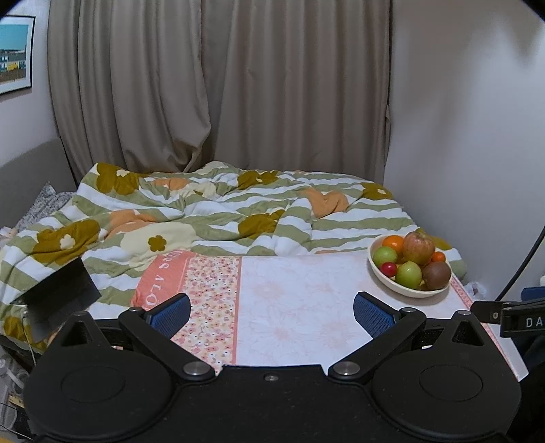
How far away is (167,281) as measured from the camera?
0.449 metres

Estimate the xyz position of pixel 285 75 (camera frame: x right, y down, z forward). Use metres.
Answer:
(0.078, -0.938, 1.254)

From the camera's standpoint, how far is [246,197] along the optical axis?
115.9 cm

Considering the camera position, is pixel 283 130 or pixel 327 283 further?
pixel 283 130

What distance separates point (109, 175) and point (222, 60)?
0.869m

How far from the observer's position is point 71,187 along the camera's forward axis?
1261 mm

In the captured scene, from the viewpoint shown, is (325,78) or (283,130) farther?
(283,130)

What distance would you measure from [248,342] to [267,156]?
4.487 feet

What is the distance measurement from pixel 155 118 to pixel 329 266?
4.218ft

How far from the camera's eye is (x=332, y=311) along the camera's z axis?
411 mm

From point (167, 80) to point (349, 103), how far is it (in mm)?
1083

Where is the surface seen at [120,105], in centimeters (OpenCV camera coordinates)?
(-87.3, -75.9, 112.6)

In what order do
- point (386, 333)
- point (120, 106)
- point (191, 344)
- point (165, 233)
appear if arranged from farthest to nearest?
point (120, 106) > point (165, 233) > point (191, 344) > point (386, 333)

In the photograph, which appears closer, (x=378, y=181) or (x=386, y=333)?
(x=386, y=333)

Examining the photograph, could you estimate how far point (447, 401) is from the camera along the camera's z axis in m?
0.040

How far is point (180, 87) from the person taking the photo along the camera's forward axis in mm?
1133

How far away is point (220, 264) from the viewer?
1.657 ft

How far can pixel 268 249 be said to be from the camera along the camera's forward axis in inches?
30.76

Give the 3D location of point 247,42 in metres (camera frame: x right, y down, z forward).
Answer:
(-0.138, -1.094, 1.117)

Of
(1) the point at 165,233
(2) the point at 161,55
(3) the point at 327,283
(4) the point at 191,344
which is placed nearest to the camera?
(4) the point at 191,344

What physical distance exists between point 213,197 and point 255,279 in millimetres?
784

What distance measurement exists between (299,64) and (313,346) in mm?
1412

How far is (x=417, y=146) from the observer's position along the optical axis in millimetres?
1120
